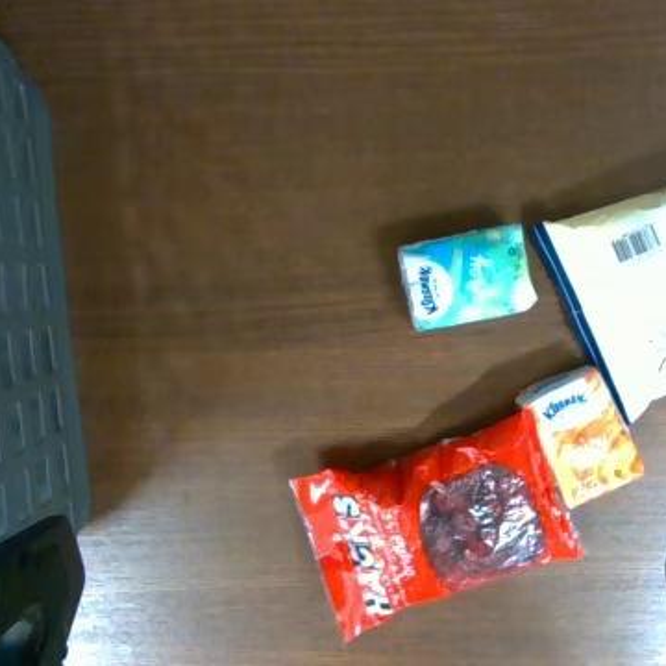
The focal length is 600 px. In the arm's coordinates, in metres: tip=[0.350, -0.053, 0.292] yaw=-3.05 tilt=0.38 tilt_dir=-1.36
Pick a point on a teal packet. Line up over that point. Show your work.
Teal packet: pixel (465, 271)
Going straight down, the gripper lands at: (399, 348)
Error right in the image ≈ 0.038 m
Error up in the image ≈ 0.050 m
Image right, in the arm's axes = (cos(yaw), sin(yaw)) = (cos(-3.05), sin(-3.05)) = (-0.996, -0.091)
Image up, in the arm's axes = (-sin(yaw), cos(yaw)) = (0.091, -0.996)
Move = error right × image right + error up × image up = 0.038 × (-0.996, -0.091) + 0.050 × (0.091, -0.996) = (-0.033, -0.053) m
Target = tip + move = (0.350, -0.053) + (-0.033, -0.053) = (0.317, -0.106) m
Length of the move = √((-0.033)² + (-0.053)²) = 0.062 m
Lined up to begin with (within 0.02 m)? 0.062 ≥ 0.02, so no
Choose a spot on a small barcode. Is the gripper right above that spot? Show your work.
Small barcode: pixel (639, 241)
Going straight down, the gripper lands at: (399, 348)
Error right in the image ≈ 0.140 m
Error up in the image ≈ 0.068 m
Image right, in the arm's axes = (cos(yaw), sin(yaw)) = (cos(-3.05), sin(-3.05)) = (-0.996, -0.091)
Image up, in the arm's axes = (-sin(yaw), cos(yaw)) = (0.091, -0.996)
Move = error right × image right + error up × image up = 0.140 × (-0.996, -0.091) + 0.068 × (0.091, -0.996) = (-0.133, -0.080) m
Target = tip + move = (0.350, -0.053) + (-0.133, -0.080) = (0.217, -0.133) m
Length of the move = √((-0.133)² + (-0.080)²) = 0.155 m
Lined up (within 0.02 m)? 0.155 ≥ 0.02, so no
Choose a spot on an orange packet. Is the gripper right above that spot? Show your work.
Orange packet: pixel (592, 456)
Going straight down, the gripper lands at: (399, 348)
Error right in the image ≈ 0.120 m
Error up in the image ≈ -0.062 m
Image right, in the arm's axes = (cos(yaw), sin(yaw)) = (cos(-3.05), sin(-3.05)) = (-0.996, -0.091)
Image up, in the arm's axes = (-sin(yaw), cos(yaw)) = (0.091, -0.996)
Move = error right × image right + error up × image up = 0.120 × (-0.996, -0.091) + (-0.062) × (0.091, -0.996) = (-0.125, 0.051) m
Target = tip + move = (0.350, -0.053) + (-0.125, 0.051) = (0.225, -0.002) m
Length of the move = √((-0.125)² + 0.051²) = 0.135 m
Lined up (within 0.02 m)? 0.135 ≥ 0.02, so no
